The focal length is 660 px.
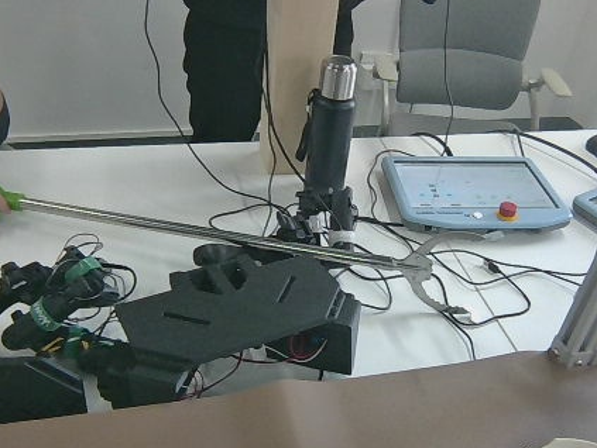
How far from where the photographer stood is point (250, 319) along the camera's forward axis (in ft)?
2.313

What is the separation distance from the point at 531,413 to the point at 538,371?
6.4 centimetres

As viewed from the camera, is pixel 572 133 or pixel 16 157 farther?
pixel 572 133

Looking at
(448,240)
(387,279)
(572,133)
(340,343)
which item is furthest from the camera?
(572,133)

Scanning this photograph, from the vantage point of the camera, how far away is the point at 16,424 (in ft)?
1.976

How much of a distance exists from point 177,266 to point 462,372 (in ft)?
1.471

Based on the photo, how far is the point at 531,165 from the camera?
1.233 metres

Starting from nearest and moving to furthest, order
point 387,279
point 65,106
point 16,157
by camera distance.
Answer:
point 387,279
point 16,157
point 65,106

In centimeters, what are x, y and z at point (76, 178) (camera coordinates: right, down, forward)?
(-37.5, -7.7, 113.7)

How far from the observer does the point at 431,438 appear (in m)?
0.623

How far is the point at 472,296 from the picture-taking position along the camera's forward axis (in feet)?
3.154

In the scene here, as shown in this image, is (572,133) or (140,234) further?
(572,133)

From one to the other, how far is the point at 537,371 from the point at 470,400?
0.096 meters

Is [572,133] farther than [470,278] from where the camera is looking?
Yes

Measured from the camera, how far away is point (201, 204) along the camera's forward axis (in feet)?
3.611

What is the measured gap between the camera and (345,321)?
721mm

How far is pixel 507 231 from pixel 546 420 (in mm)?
491

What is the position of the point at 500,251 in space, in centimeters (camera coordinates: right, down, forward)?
(33.0, 4.5, 105.8)

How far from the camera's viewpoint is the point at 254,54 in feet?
4.692

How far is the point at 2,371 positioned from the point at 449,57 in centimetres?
185.8

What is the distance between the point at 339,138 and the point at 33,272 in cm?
51.5

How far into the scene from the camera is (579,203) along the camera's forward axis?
1.157 m

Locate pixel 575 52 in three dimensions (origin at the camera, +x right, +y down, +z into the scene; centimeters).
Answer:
(120.9, -74.9, 285.0)
